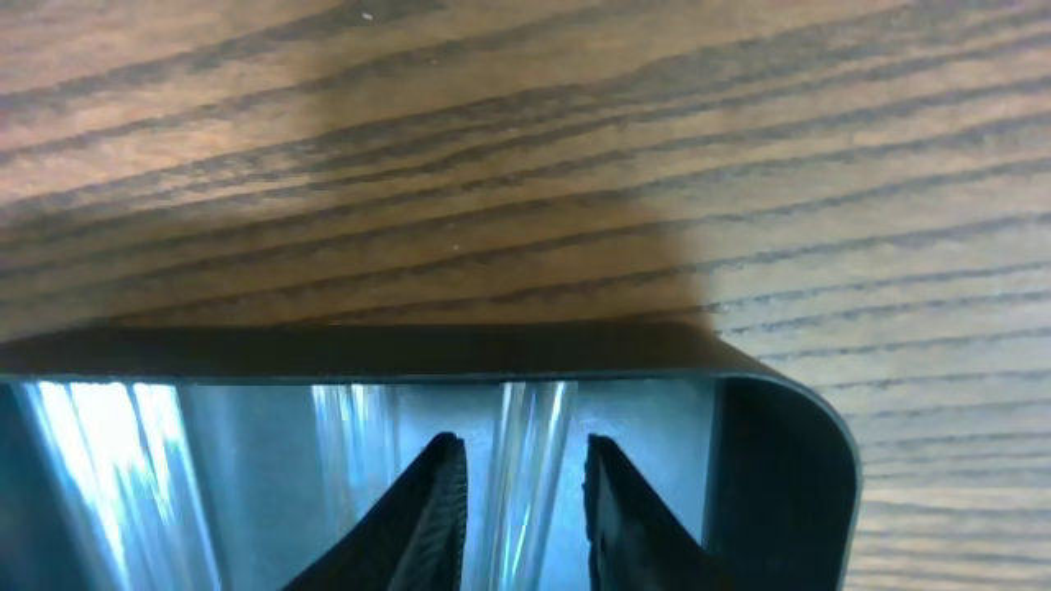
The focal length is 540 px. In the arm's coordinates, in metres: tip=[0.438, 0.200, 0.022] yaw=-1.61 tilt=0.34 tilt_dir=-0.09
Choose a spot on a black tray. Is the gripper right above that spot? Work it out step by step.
Black tray: at (789, 476)
Going straight down, the gripper lands at: (536, 386)
Error right in the picture ~ 0.051 m
Error up in the picture ~ -0.010 m
Picture right, in the arm's axes = (cos(yaw), sin(yaw)) = (cos(-1.61), sin(-1.61)) = (-0.039, -0.999)
Picture up, in the arm's axes = (-sin(yaw), cos(yaw)) = (0.999, -0.039)
Move = error right * picture right + error up * picture up = 0.051 * (-0.039, -0.999) + (-0.010) * (0.999, -0.039) = (-0.012, -0.051) m
Goal = tip + move = (0.438, 0.200) + (-0.012, -0.051) = (0.426, 0.149) m
Distance to move = sqrt((-0.012)**2 + (-0.051)**2) = 0.052 m
Lined up (within 0.02 m)? 0.052 >= 0.02, so no
